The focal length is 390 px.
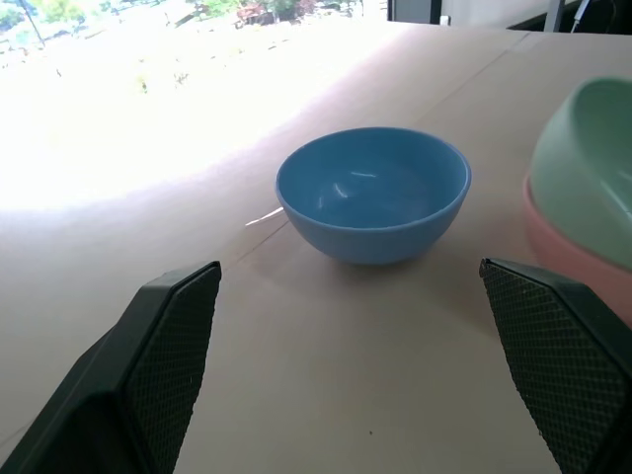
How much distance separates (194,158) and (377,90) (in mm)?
246

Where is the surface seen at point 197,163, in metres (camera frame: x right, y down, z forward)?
(-0.127, -0.082, 0.420)

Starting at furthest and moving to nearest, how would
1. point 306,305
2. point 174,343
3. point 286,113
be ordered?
point 286,113 > point 306,305 > point 174,343

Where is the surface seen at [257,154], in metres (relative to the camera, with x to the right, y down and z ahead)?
(-0.062, -0.090, 0.416)

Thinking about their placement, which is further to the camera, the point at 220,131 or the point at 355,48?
the point at 355,48

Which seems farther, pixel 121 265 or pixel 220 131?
pixel 220 131

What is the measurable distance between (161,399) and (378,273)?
203mm

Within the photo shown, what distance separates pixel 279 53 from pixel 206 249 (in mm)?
502

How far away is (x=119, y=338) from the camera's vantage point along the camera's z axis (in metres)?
0.064

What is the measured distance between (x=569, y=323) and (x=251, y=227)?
0.890ft

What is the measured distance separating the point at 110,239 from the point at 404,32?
0.603 m

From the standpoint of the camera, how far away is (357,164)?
32.5 centimetres

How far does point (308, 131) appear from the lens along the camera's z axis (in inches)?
17.19

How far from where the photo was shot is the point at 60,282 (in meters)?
0.303

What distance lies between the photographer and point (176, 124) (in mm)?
510

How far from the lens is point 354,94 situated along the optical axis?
19.71 inches

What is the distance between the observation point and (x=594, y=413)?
6.3 centimetres

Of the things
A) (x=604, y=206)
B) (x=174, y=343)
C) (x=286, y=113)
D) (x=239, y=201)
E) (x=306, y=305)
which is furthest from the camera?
(x=286, y=113)

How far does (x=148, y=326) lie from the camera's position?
66 millimetres

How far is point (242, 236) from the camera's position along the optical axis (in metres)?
0.313

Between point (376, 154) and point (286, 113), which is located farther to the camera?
point (286, 113)

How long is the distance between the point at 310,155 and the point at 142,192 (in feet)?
0.628

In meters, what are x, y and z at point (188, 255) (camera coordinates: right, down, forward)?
(-0.100, 0.013, 0.306)
